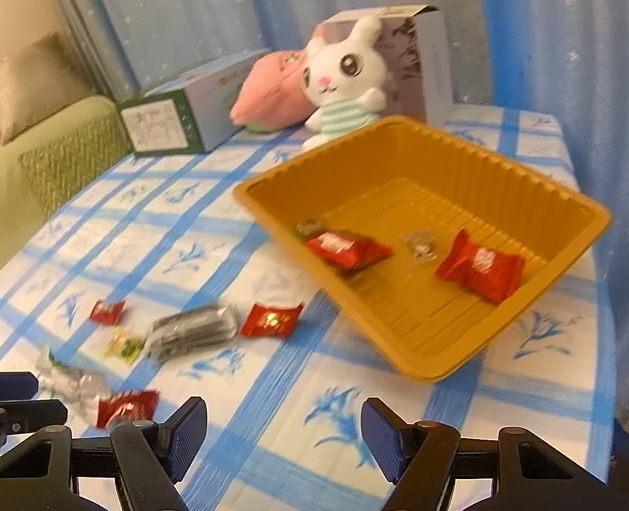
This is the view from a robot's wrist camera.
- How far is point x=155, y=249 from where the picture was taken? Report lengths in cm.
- 45.8 cm from the camera.
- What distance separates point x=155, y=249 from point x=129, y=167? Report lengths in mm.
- Around 351 mm.
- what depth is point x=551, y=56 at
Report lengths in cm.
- That's 52.0 cm.
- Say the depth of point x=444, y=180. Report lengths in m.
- The camera is 0.393 m from point x=444, y=180.
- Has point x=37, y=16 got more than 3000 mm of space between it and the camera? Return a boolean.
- false
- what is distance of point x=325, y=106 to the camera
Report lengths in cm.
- Somewhere near 49.1 cm.
